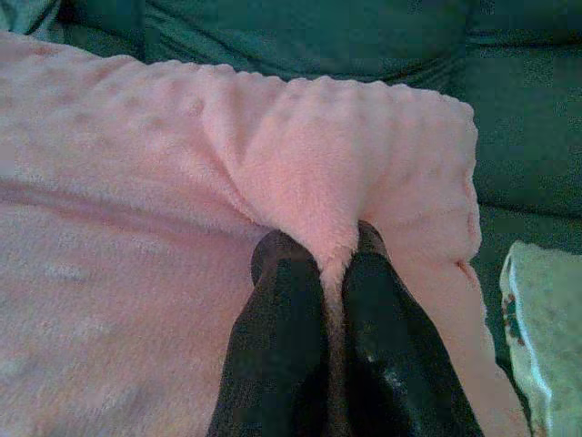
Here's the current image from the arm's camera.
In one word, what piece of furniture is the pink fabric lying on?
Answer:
Couch
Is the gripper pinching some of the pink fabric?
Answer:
Yes, a fold of the pink fabric is pinched between the gripper's dark fingers.
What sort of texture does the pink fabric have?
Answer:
Soft and fuzzy with raised bumps
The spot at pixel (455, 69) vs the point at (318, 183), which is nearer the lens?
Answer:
The nearer one is the point at (318, 183).
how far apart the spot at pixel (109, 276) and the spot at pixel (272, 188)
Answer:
Roughly 45 millimeters.
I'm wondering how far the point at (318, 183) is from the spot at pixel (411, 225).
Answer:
That's roughly 51 millimeters.
